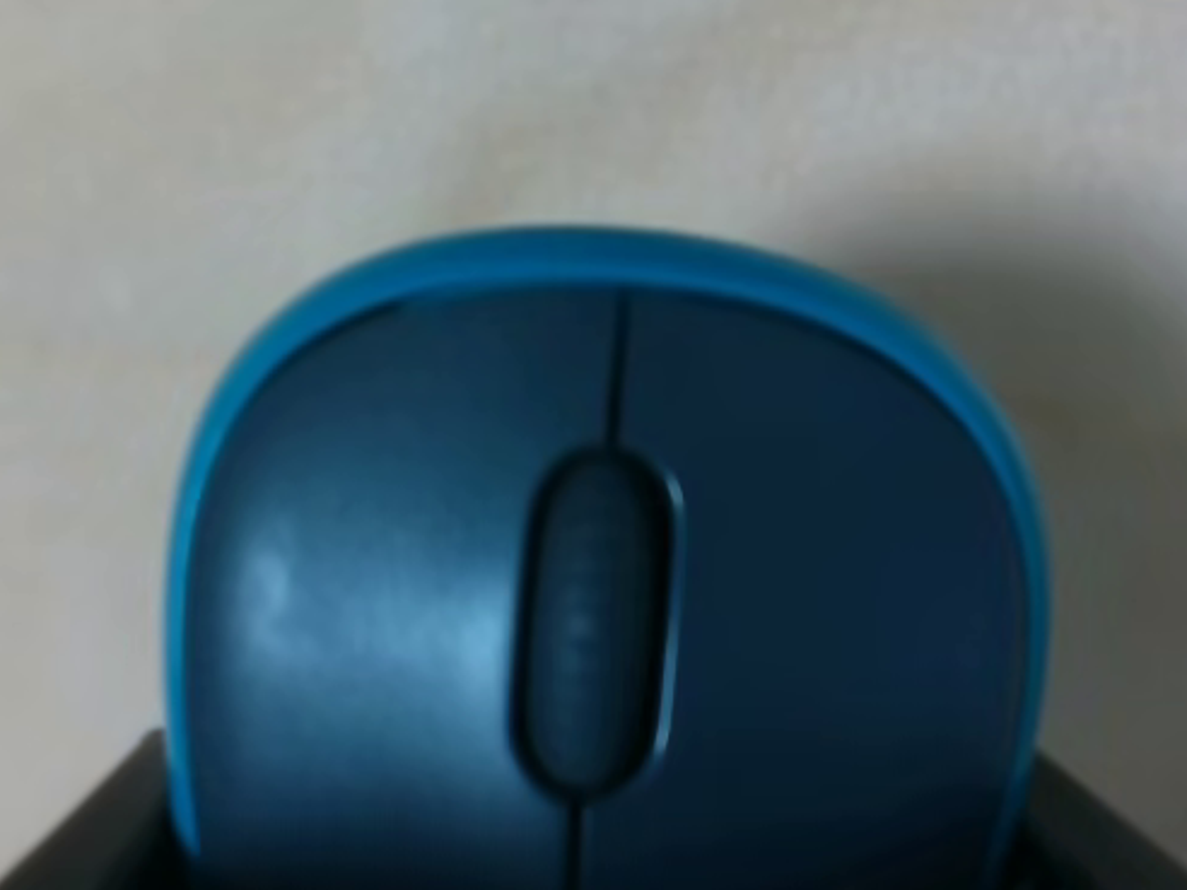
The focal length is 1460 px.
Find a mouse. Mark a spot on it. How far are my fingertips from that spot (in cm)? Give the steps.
Where the fingertips would meet: pixel (543, 829), depth ≈ 12.0 cm
Mouse: pixel (609, 611), depth ≈ 9.2 cm
Ahead = object depth − fingertip depth = 9.2 − 12.0 = -2.8 cm
Right of the fingertips ≈ 0.4 cm
Down from the fingertips ≈ -2.1 cm
Distance = √(ahead² + right² + down²) = √((-2.8)² + 0.4² + (-2.1)²) = 3.5 cm
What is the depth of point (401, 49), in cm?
15.6
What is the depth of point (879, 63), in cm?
14.9
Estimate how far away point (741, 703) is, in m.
0.093
